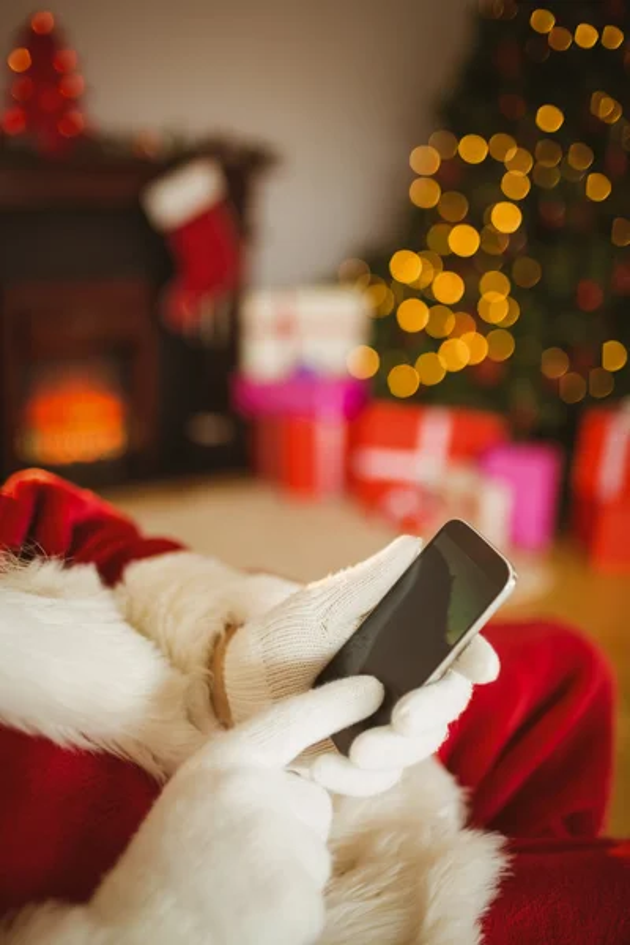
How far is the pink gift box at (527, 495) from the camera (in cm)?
249.4
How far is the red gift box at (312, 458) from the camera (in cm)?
290.2
